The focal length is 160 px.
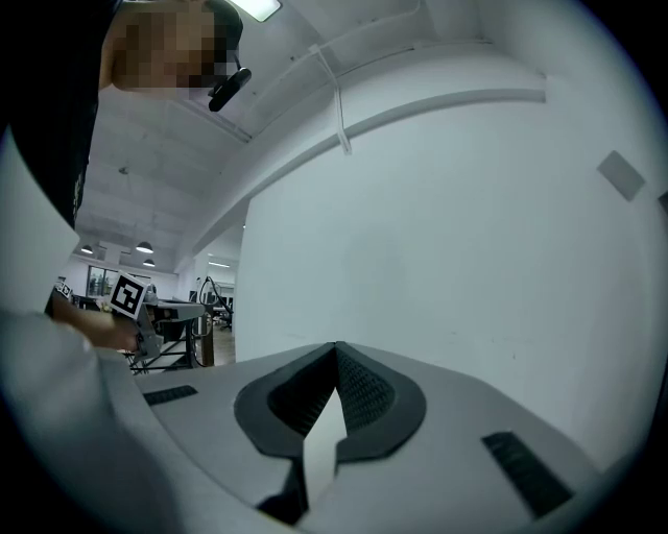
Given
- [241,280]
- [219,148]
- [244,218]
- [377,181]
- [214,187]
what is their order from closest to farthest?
[377,181], [241,280], [244,218], [219,148], [214,187]

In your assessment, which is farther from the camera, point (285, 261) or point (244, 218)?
point (244, 218)

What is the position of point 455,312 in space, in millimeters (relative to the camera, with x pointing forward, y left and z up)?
(398, -353, -141)

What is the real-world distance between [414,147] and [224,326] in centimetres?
644.9

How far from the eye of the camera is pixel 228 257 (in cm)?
433.4

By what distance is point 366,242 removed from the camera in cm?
59.9

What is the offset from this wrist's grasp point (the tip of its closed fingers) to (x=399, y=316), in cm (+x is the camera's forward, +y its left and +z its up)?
(38.2, -21.1, -11.7)

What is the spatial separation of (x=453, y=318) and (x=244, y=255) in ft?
4.361

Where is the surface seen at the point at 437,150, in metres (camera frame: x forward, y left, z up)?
(0.491, -0.406, 0.465)

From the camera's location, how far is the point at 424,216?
1.628ft

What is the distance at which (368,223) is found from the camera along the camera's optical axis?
607 mm

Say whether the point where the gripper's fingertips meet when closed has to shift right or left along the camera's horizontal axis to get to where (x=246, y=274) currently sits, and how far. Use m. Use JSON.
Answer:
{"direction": "left", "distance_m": 0.660}

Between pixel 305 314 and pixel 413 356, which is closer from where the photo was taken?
pixel 413 356

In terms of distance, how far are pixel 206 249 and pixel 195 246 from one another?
4.838 feet

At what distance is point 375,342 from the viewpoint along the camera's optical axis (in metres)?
0.512

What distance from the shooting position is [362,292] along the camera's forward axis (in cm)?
57.4

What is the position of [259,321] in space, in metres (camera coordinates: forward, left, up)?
(0.891, 0.487, -0.352)

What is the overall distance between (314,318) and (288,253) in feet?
1.245

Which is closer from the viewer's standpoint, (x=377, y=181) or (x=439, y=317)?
(x=439, y=317)

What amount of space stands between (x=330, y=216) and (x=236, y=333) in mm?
1116

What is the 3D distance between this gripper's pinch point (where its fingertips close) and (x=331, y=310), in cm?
54.2

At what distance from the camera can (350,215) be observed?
0.663m

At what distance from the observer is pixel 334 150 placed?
805 millimetres

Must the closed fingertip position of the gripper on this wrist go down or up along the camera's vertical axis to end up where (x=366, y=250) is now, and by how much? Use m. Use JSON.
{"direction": "up", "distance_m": 0.108}

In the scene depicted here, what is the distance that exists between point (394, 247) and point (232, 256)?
5171 millimetres

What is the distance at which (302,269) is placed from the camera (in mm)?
758

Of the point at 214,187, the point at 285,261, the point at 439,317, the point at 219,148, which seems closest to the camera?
the point at 439,317
